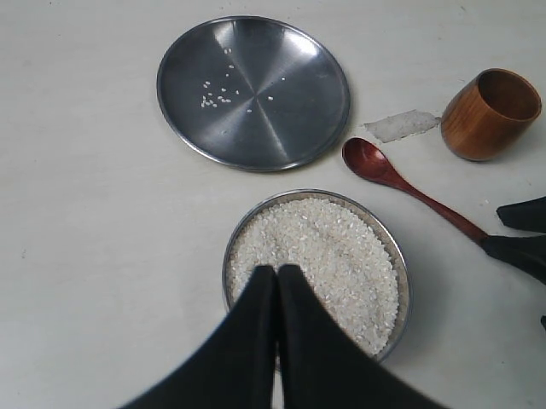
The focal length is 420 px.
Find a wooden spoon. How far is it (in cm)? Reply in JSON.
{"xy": [364, 159], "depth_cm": 43.2}
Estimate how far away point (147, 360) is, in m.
0.314
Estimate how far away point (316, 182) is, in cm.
41.4
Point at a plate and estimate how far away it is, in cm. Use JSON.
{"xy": [252, 93], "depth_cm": 44.9}
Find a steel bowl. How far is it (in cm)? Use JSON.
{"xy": [294, 195], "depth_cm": 33.3}
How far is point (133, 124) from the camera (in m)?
0.409
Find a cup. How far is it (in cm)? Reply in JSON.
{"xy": [491, 111], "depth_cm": 39.4}
